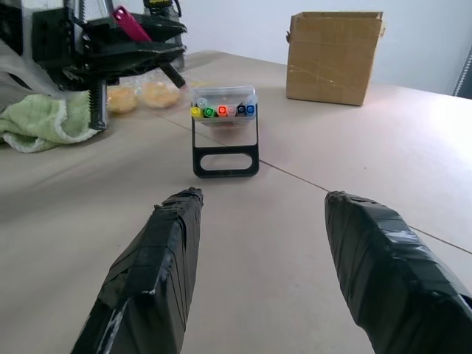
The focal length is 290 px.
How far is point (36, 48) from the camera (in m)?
0.205
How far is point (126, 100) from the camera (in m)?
0.486
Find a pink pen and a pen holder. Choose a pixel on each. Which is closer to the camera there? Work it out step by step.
Pink pen: at (125, 20), depth: about 20.6 cm
Pen holder: at (225, 108), depth: about 32.0 cm
Comparison: 20.6 < 32.0
Answer: pink pen
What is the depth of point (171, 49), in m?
0.239
